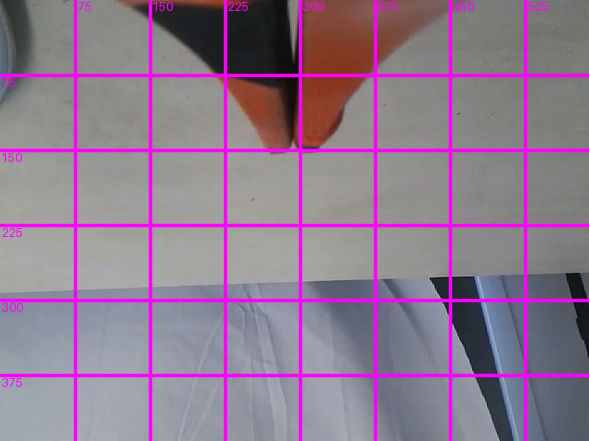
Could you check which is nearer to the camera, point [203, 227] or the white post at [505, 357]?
point [203, 227]
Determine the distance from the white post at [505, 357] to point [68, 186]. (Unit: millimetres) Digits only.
674
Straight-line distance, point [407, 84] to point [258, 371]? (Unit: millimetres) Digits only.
539
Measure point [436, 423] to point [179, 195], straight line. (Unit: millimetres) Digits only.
521
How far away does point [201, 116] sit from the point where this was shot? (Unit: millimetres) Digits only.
374
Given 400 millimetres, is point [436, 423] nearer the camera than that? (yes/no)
no
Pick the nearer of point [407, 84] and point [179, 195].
point [407, 84]
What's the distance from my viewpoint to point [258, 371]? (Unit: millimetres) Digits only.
744
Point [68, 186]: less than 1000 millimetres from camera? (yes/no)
yes
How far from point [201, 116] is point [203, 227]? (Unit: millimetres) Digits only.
184
